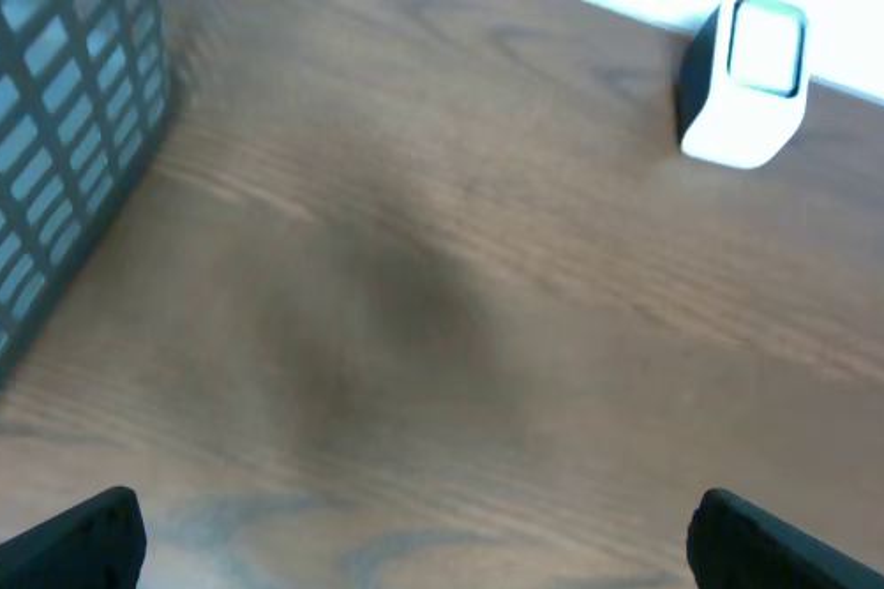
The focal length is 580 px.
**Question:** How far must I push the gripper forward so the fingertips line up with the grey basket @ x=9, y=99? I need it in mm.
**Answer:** 174 millimetres.

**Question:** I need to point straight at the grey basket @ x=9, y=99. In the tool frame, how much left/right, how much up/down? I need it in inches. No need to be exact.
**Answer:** Left 6 inches and up 2 inches.

